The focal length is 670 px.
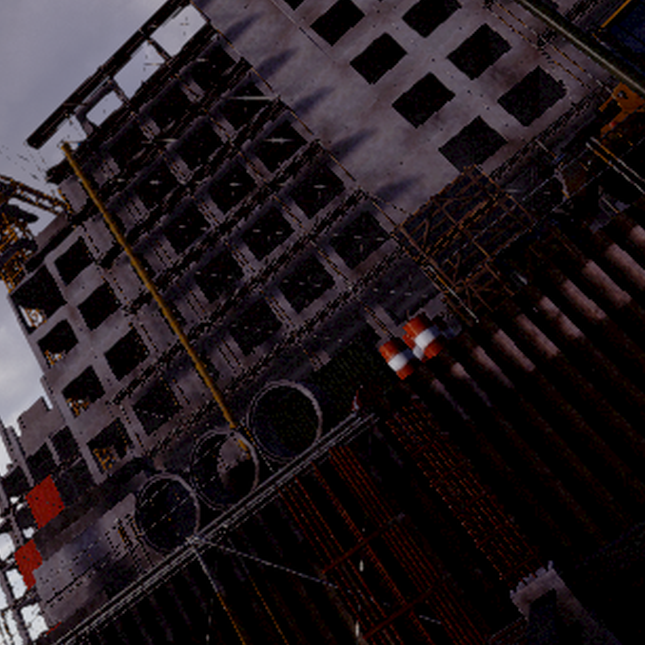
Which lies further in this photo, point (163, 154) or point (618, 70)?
point (163, 154)

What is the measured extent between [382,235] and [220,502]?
33.1 metres

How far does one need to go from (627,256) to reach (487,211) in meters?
2.73

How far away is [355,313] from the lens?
42.0 meters

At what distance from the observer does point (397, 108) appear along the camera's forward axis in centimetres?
4181

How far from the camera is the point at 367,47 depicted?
40.6 metres

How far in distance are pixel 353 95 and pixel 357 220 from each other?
24.9 feet

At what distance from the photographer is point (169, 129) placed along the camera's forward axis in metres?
42.3

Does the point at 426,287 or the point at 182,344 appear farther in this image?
the point at 426,287

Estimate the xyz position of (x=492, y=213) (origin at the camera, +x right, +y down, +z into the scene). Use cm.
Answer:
(345, -233, 1487)

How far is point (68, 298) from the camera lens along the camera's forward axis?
44.7 m

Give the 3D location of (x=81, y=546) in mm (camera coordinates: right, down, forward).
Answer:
(-6834, 6266, 19291)

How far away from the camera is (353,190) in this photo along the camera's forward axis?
39.9 metres

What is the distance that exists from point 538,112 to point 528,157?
1009cm

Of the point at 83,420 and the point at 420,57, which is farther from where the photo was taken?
the point at 83,420

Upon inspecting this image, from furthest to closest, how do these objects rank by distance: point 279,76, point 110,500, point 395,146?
1. point 279,76
2. point 395,146
3. point 110,500

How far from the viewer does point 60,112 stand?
45373mm

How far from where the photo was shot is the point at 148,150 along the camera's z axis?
140 feet

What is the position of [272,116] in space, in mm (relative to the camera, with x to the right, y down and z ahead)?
(-3092, -12958, 41571)

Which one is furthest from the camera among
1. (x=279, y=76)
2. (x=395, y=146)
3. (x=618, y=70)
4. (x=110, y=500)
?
(x=279, y=76)

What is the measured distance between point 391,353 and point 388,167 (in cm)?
2625

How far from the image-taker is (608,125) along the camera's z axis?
16.9 meters

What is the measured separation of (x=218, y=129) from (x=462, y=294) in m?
32.0
